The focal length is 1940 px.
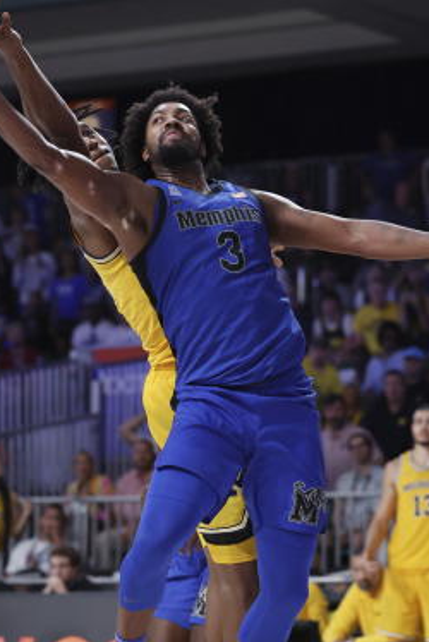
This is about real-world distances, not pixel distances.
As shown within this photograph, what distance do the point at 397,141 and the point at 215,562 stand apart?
58.3ft

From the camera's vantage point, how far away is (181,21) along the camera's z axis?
23.6 m

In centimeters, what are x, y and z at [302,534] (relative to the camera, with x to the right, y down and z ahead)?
(31, 76, 690)

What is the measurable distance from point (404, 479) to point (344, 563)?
108 inches

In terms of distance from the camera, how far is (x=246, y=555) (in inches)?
290

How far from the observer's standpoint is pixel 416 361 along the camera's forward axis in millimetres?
18749

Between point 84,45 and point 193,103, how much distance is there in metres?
17.2

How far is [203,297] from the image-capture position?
7.00 m

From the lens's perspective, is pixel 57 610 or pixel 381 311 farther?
pixel 381 311

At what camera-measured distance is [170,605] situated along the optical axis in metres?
8.52

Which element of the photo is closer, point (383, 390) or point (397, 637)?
point (397, 637)

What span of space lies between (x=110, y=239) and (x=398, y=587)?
6587 mm

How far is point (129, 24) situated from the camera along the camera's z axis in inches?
938

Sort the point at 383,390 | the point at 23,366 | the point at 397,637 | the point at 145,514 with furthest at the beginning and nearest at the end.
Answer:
the point at 23,366 → the point at 383,390 → the point at 397,637 → the point at 145,514

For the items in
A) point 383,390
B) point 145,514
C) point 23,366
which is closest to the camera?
point 145,514

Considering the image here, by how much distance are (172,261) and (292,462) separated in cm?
85

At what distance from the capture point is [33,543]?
16310 mm

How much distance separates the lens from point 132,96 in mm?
25918

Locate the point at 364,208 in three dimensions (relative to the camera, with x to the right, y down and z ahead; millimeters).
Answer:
(1758, -1316, 22731)

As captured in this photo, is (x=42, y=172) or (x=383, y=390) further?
(x=383, y=390)

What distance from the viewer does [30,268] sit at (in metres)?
23.8

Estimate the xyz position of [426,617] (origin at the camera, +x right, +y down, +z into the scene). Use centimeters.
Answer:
(143, 200, 1315)

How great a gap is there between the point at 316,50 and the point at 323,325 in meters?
5.07
